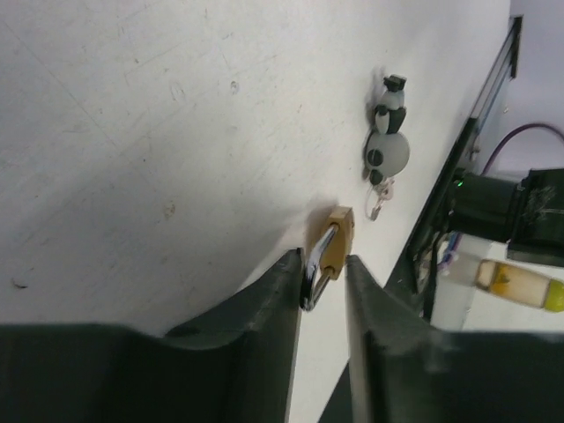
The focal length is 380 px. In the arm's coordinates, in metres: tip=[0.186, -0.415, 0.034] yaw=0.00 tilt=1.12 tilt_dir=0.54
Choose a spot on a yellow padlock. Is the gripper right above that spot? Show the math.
Yellow padlock: pixel (330, 250)
Spot straight below the gripper: (276, 245)
Gap right in the picture ~ 0.024 m
Gap up in the picture ~ -0.010 m
Picture right, in the arm's axes = (cos(yaw), sin(yaw)) = (cos(0.00), sin(0.00)) = (1.000, 0.000)
Picture up, in the arm's axes = (-sin(yaw), cos(yaw)) = (0.000, 1.000)
Move = gap right * picture right + gap up * picture up = 0.024 * (1.000, 0.000) + (-0.010) * (0.000, 1.000) = (0.024, -0.010) m
Target = tip + move = (0.186, -0.415) + (0.024, -0.010) = (0.210, -0.425) m
Distance to move = sqrt(0.024**2 + (-0.010)**2) = 0.026 m
Lined up (within 0.02 m)? 0.026 >= 0.02, so no
